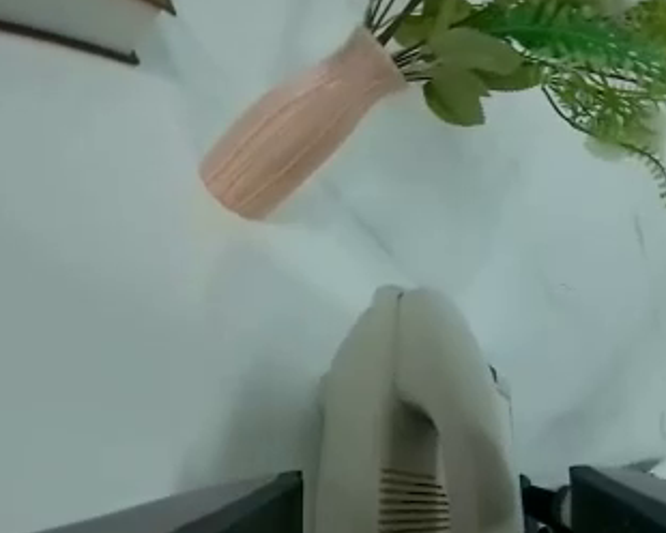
Guess how far the spot at (370, 267) is from the lens. Roughly is fine.
=> 342 mm
The spot at (387, 243) is how far from the spot at (181, 130)? Roughly is fine.
=> 248 mm
Next: the spot at (205, 289) or the spot at (181, 130), which is closer to the camera?
=> The spot at (205, 289)
